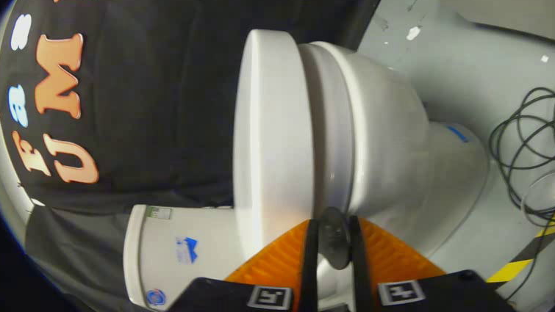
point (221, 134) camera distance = 44.6 in
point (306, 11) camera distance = 31.0 in
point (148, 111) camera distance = 37.6 in
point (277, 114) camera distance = 6.1 in
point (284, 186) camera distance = 6.0 in
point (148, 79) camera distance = 33.7 in
